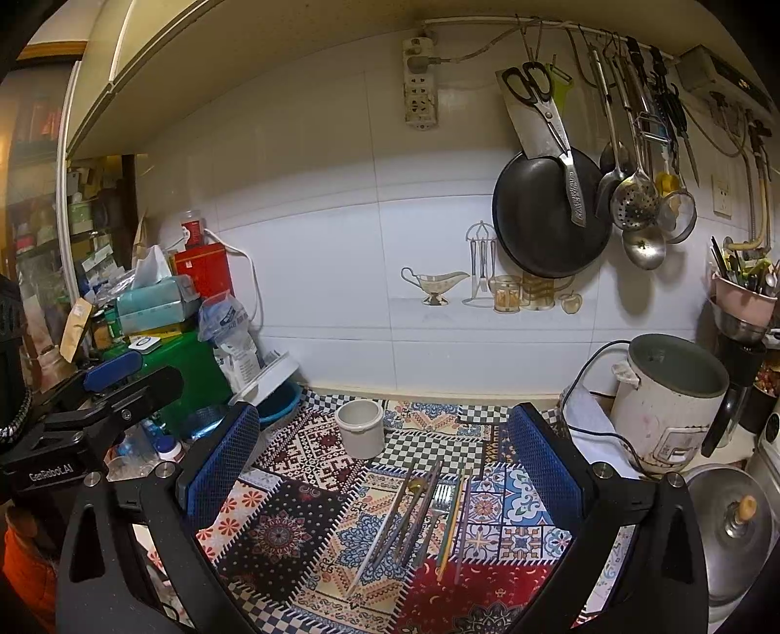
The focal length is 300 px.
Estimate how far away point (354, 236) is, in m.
0.597
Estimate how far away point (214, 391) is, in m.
0.619
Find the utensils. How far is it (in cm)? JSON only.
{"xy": [419, 520], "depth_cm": 40.1}
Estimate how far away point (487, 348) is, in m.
0.602
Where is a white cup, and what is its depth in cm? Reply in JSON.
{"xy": [359, 427], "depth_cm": 51.1}
